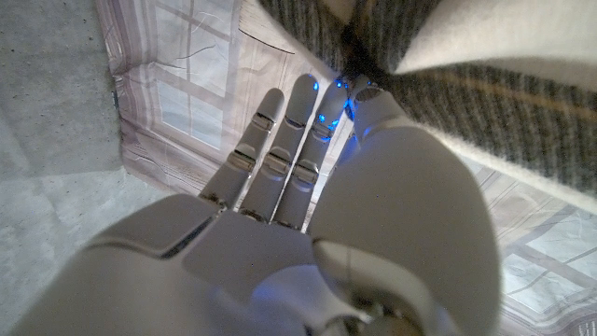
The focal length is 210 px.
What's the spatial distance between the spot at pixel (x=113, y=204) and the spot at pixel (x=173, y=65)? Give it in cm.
58.1 centimetres.
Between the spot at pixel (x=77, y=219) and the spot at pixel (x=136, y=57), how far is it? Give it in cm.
51.1 centimetres.
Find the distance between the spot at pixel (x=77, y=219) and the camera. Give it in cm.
63.5 centimetres.
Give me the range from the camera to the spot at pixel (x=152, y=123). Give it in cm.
56.3 centimetres.
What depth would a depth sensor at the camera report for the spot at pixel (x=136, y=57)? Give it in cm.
47.8 centimetres.
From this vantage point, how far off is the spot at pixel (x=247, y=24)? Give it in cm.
37.7 centimetres.
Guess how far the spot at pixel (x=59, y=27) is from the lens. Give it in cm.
42.9 centimetres.
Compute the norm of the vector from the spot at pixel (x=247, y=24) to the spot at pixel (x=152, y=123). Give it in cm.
37.9 centimetres.
